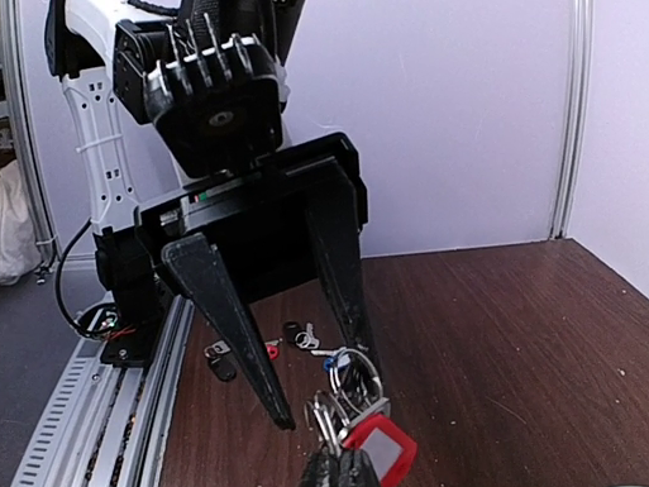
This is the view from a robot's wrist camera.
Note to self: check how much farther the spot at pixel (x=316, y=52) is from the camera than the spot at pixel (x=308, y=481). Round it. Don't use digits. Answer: fifty-five centimetres
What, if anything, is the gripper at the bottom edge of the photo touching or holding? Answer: It appears to be touching or holding metal rings attached to a tag.
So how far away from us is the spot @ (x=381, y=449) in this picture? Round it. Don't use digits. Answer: ten centimetres
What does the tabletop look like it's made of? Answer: It looks like dark brown wood or a wood-look laminate.
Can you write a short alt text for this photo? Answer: A black and white robot arm with a two-fingered gripper reaches over a dark brown table with keys and key rings on it.
